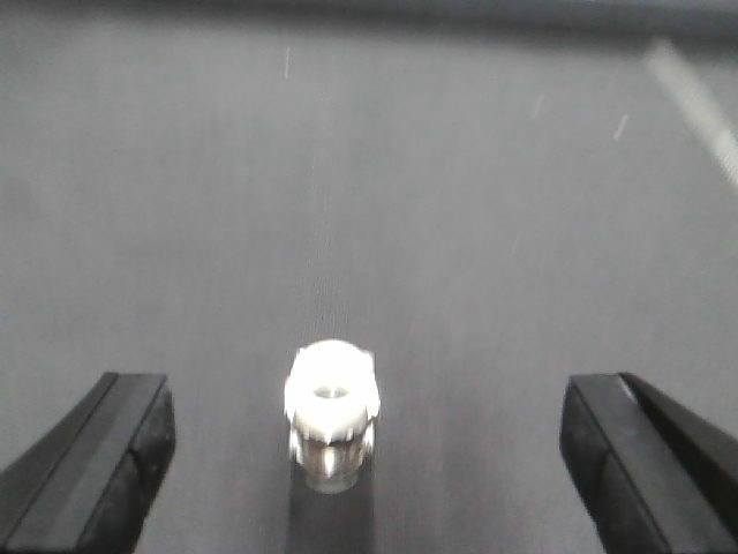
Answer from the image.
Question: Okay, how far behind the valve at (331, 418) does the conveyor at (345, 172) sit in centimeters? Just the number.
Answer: 27.0

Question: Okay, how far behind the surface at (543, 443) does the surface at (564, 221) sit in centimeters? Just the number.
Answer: 14.4

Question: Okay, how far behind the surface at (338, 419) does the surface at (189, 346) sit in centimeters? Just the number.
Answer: 13.2

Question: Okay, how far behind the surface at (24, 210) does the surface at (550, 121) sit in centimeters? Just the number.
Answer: 13.8

